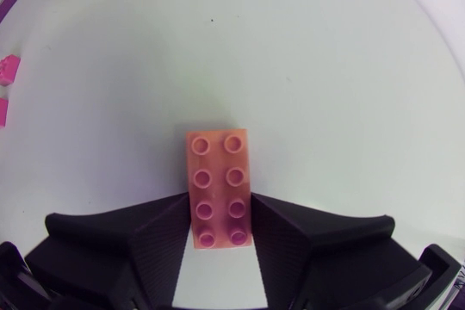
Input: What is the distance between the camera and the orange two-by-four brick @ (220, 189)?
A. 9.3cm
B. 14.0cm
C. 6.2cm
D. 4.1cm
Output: A. 9.3cm
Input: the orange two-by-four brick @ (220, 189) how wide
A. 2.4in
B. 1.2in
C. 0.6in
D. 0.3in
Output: B. 1.2in
